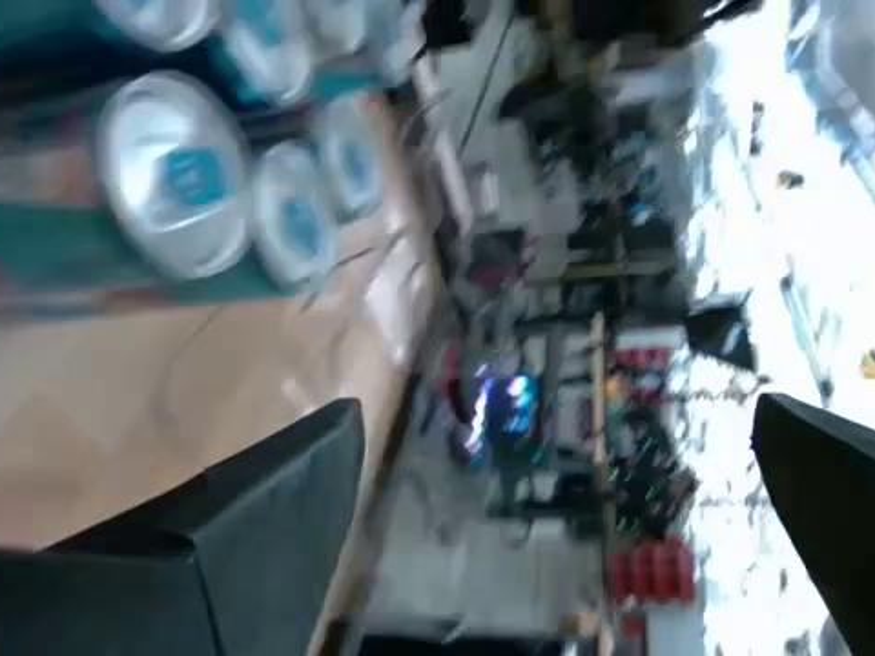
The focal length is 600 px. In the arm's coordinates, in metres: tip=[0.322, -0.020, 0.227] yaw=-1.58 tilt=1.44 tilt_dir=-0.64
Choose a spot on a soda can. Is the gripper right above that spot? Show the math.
Soda can: pixel (84, 197)
Going straight down, the gripper lands: left of the image
Error right in the image ≈ -0.027 m (measured parallel to the ground, though from here the point appears right of the landing spot)
Error up in the image ≈ 0.054 m
Image right, in the arm's axes = (cos(yaw), sin(yaw)) = (cos(-1.58), sin(-1.58)) = (-0.009, -1.000)
Image up, in the arm's axes = (-sin(yaw), cos(yaw)) = (1.000, -0.009)
Move = error right × image right + error up × image up = -0.027 × (-0.009, -1.000) + 0.054 × (1.000, -0.009) = (0.054, 0.027) m
New position = tip + move = (0.322, -0.020) + (0.054, 0.027) = (0.376, 0.007) m
Length of the move = √(0.054² + 0.027²) = 0.060 m
Lined up (within 0.02 m)? 0.060 ≥ 0.02, so no
